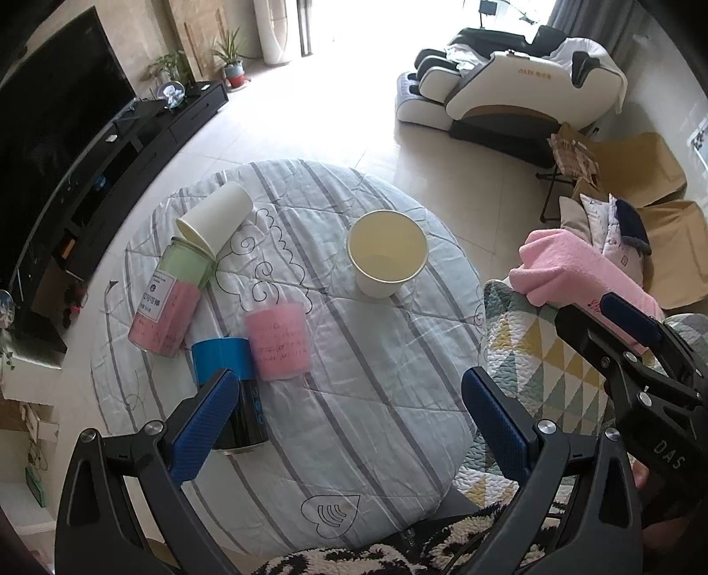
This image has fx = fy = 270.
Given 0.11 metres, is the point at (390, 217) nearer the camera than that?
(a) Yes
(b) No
b
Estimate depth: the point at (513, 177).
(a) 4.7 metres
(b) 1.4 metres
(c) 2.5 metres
b
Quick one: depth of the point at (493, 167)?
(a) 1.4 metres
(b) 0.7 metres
a
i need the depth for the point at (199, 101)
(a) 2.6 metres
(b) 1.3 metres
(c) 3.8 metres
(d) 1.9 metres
b
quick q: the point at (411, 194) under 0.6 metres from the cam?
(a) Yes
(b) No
b
